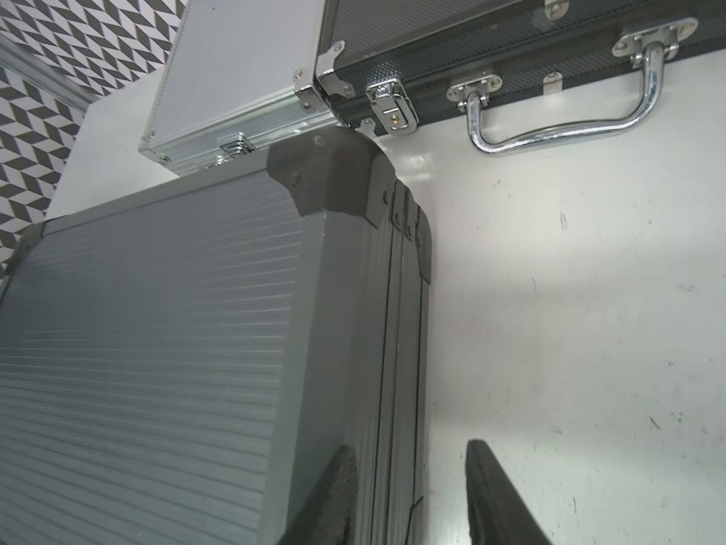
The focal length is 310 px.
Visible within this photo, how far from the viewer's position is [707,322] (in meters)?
0.14

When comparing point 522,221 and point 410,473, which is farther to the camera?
point 522,221

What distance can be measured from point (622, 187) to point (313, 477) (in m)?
0.21

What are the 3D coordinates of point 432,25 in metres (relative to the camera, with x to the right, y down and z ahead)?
(0.040, -0.131, 0.174)

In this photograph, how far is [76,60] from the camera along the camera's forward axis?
54.8 cm

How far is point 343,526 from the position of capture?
86 millimetres

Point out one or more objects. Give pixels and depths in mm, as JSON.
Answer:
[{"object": "medium black case", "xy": [500, 37], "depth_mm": 171}, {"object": "large ribbed black case", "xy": [146, 353], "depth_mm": 155}]

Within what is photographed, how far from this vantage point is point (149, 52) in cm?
52.3

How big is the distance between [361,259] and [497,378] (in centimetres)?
10.4

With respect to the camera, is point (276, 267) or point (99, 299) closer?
point (276, 267)

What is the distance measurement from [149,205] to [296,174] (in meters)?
0.11

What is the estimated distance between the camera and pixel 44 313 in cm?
20.7

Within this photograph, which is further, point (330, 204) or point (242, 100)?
point (242, 100)

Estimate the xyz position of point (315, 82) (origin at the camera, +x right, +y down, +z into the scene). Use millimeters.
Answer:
(-32, -120, 211)

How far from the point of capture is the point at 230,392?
127mm

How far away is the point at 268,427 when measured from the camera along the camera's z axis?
11.4cm

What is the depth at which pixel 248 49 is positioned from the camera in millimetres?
256

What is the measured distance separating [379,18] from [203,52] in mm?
183
